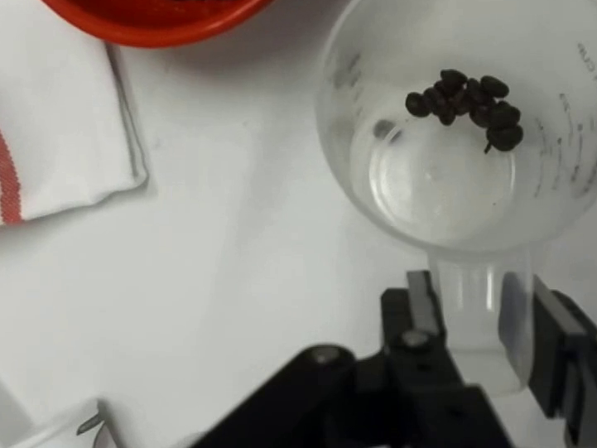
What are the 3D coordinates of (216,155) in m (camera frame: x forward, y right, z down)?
(0.300, -0.039, -0.033)

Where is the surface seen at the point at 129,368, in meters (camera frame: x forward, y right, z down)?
(0.328, -0.088, 0.076)

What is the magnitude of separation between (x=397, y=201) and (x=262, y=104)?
93mm

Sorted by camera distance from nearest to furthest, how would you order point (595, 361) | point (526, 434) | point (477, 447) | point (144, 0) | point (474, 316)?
point (477, 447) < point (595, 361) < point (474, 316) < point (526, 434) < point (144, 0)

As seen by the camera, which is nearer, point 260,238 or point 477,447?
point 477,447

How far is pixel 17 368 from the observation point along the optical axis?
0.356m

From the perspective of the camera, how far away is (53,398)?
1.142 feet

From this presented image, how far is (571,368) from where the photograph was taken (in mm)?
128

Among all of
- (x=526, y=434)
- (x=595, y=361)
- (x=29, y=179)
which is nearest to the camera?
(x=595, y=361)

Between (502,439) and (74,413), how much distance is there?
27.5cm

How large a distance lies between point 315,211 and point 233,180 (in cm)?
4.4

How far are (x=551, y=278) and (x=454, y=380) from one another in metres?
0.153

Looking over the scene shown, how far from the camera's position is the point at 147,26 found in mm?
262

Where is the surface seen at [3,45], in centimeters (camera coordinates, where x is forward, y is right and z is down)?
(31.8, -14.4, -8.7)

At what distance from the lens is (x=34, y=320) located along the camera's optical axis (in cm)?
34.9

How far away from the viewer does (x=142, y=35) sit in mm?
241

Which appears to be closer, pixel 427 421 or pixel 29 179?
pixel 427 421

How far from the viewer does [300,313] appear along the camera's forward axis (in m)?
0.289

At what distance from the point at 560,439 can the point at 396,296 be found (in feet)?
0.473

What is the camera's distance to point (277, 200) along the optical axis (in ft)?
0.949

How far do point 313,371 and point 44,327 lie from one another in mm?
273

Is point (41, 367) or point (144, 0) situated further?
point (41, 367)

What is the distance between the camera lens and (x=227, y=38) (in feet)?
0.960
